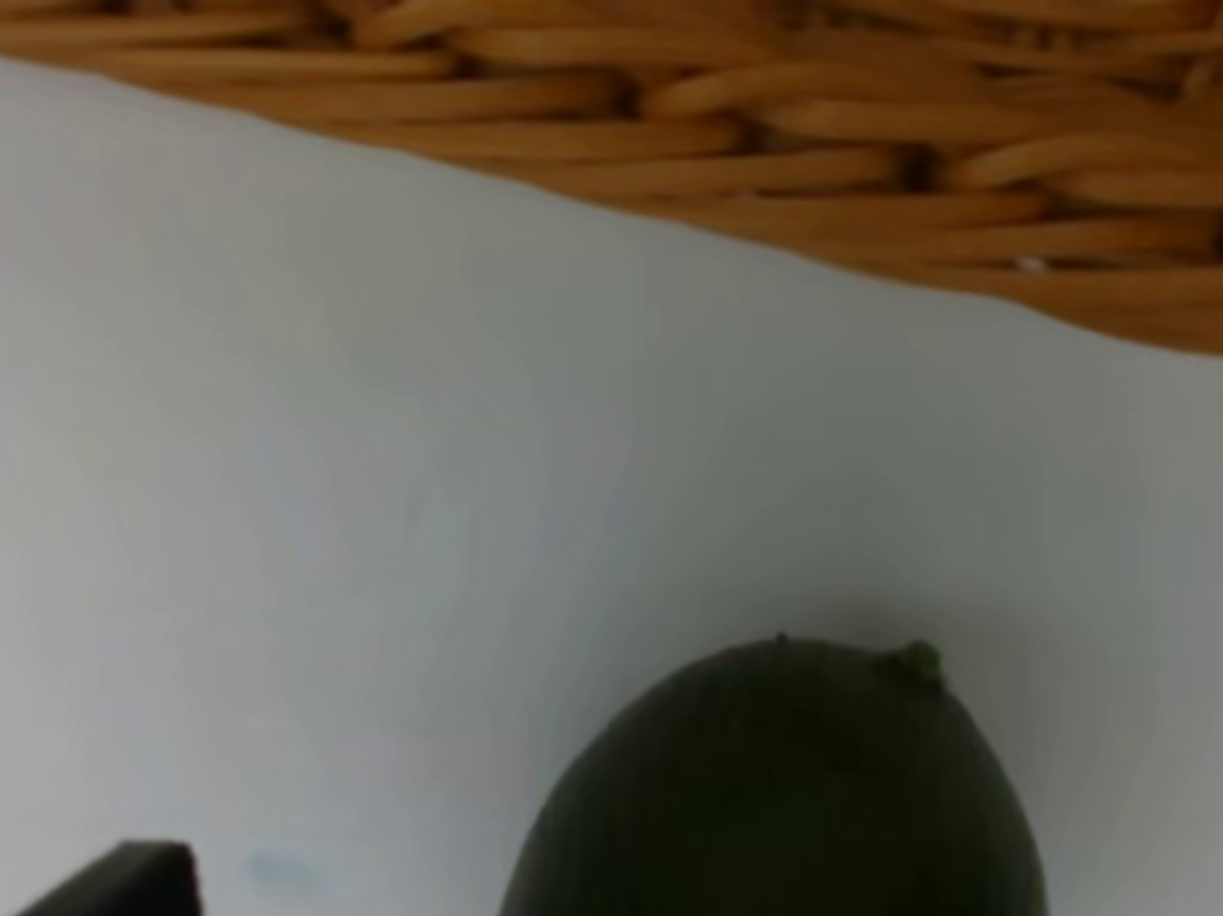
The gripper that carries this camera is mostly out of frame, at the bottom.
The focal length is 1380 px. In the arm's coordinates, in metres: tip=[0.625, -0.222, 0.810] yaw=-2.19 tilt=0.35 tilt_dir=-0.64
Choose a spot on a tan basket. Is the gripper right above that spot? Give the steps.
Tan basket: at (1169, 172)
Where the gripper would land: (678, 722)
Error right in the image ≈ 0.055 m
Error up in the image ≈ 0.072 m
Image right, in the arm's axes = (cos(yaw), sin(yaw)) = (cos(-2.19), sin(-2.19)) = (-0.580, -0.814)
Image up, in the arm's axes = (-sin(yaw), cos(yaw)) = (0.814, -0.580)
Move = error right × image right + error up × image up = 0.055 × (-0.580, -0.814) + 0.072 × (0.814, -0.580) = (0.027, -0.087) m
Target = tip + move = (0.625, -0.222) + (0.027, -0.087) = (0.652, -0.309) m
Distance to move = √(0.027² + (-0.087)²) = 0.091 m
Lined up (within 0.02 m)? 0.091 ≥ 0.02, so no
